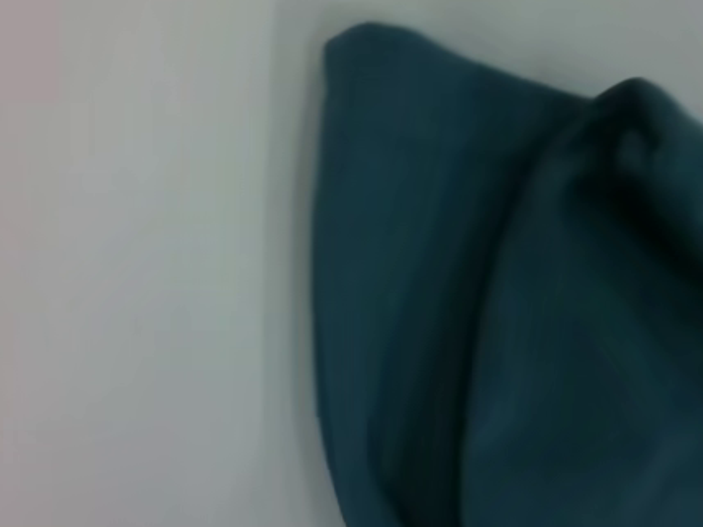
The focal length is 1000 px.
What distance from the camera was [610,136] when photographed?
0.257 m

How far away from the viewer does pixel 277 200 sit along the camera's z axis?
222 millimetres

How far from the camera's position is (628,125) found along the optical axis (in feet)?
0.846

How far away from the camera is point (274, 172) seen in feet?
0.728

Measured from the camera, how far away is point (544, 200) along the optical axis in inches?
9.62

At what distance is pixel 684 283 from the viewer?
0.863 ft

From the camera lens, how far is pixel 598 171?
0.836 ft

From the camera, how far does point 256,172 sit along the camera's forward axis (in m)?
0.220
